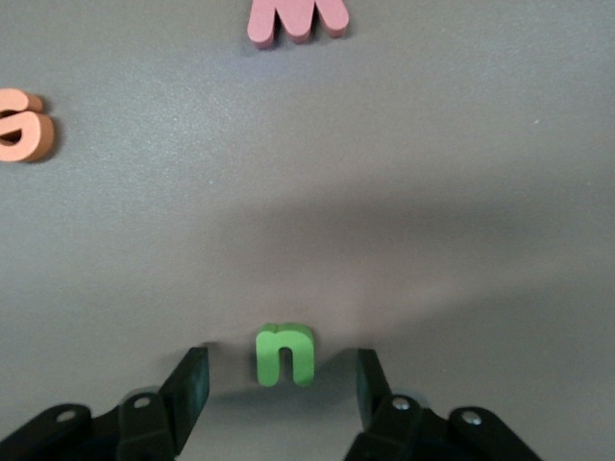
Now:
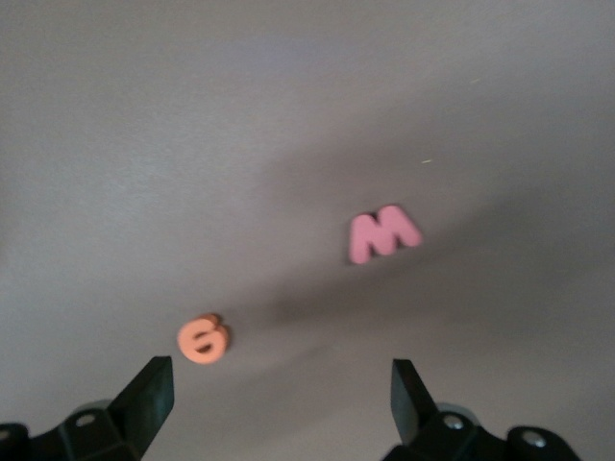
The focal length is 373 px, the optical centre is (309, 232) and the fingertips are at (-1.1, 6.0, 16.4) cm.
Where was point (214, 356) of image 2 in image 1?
[23, 149]
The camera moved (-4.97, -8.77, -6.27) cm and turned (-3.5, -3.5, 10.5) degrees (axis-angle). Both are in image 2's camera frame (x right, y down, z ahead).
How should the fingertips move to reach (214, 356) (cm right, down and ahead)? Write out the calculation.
Match in image 1: (23, 149)
Lens distortion: small
Corrected for the turn = (23, 149) rotated by (3.5, 3.5, -10.5) degrees = (43, 179)
Parallax in y = 179 - 356 = -177 px
Pixels from centre = 179 - 232 = -53 px
Depth = (focal length * move down - pixels from centre * move ahead) / parallax = (373 * (-8.77) - (-53) * (-6.27)) / (-177) = (-3271.21 - 332.31) / (-177) = -3603.52 / (-177) = 20.4 cm
Right of the camera = (x - centre x) * depth / focal length = (214 - 309) * 20.4 / 373 = -5.2 cm
Down from the camera = (y - centre y) * depth / focal length = (356 - 232) * 20.4 / 373 = 6.8 cm
From the fingertips = (right, down, depth) - fingertips = (-5.2, 6.8, 20.4) - (-1.1, 6.0, 16.4) = (-4.1, 0.8, 4.0) cm
Between the fingers? no
